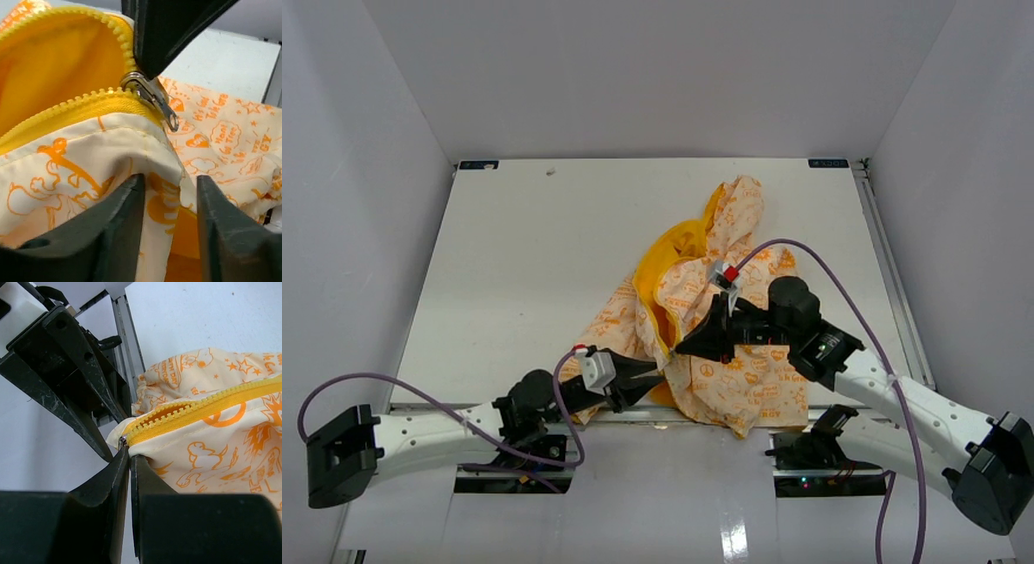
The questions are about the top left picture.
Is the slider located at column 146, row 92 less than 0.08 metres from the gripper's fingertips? yes
